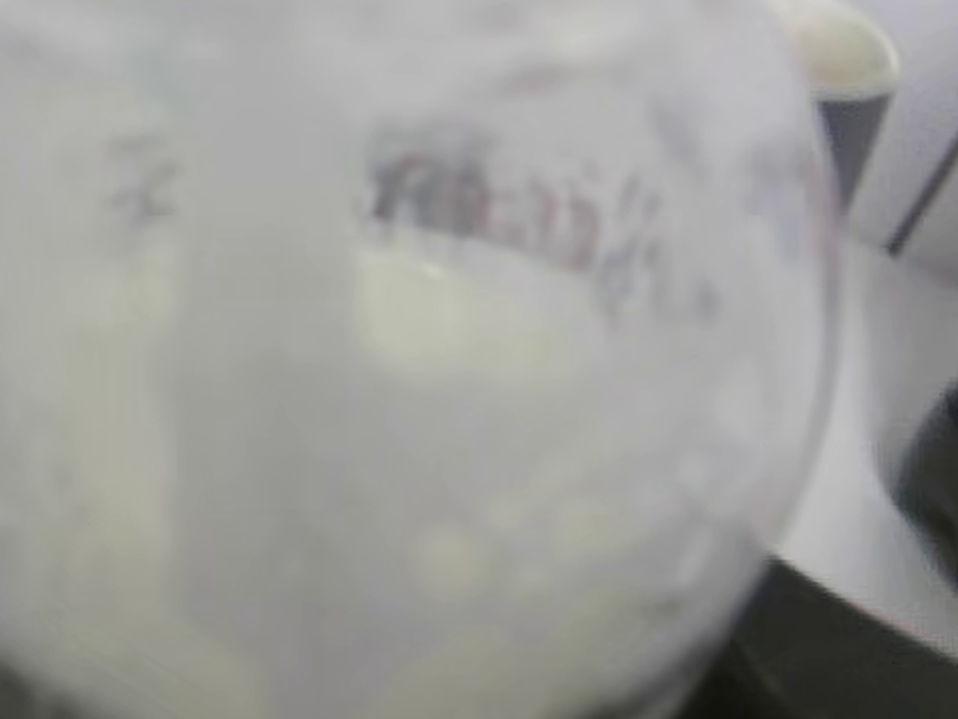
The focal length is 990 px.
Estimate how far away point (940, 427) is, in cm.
24.9
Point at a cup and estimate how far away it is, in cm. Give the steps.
Pixel: (848, 55)
Edges: (811, 84), (895, 51)
Span in the image = sqrt((895 - 811)^2 + (84 - 51)^2) = 90 px
Actual span: about 2.5 cm
Distance = focal length * actual span / span in the image = 990 * 2.5 / 90 = 27.5 cm
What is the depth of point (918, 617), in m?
0.237
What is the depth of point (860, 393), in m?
0.291
